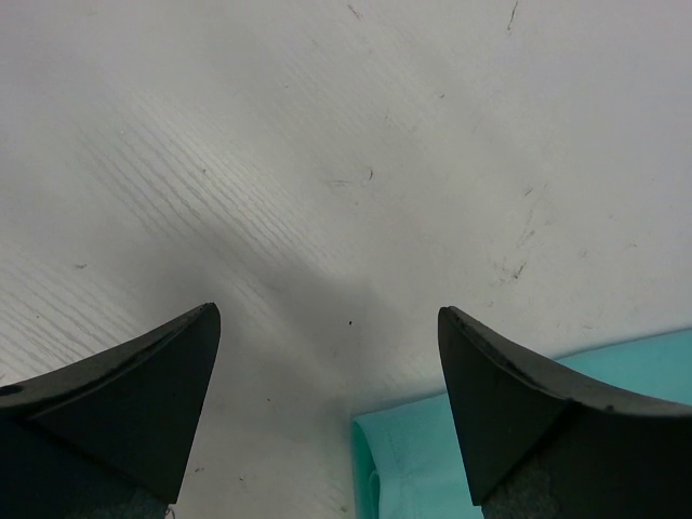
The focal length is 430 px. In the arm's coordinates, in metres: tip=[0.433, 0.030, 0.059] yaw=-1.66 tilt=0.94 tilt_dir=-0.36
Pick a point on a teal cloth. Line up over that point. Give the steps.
Teal cloth: at (409, 476)
Where the gripper would land: (302, 303)
Offset right in the picture ≈ 0.049 m
Offset up in the picture ≈ -0.080 m
Picture right, in the arm's axes = (cos(yaw), sin(yaw)) = (cos(-1.66), sin(-1.66)) = (-0.089, -0.996)
Picture up, in the arm's axes = (-sin(yaw), cos(yaw)) = (0.996, -0.089)
Move = offset right * picture right + offset up * picture up = 0.049 * (-0.089, -0.996) + (-0.080) * (0.996, -0.089) = (-0.084, -0.042) m
Target = tip + move = (0.433, 0.030) + (-0.084, -0.042) = (0.349, -0.012) m
Length of the move = sqrt((-0.084)^2 + (-0.042)^2) = 0.094 m
Lined up to begin with (within 0.02 m)? 0.094 >= 0.02, so no
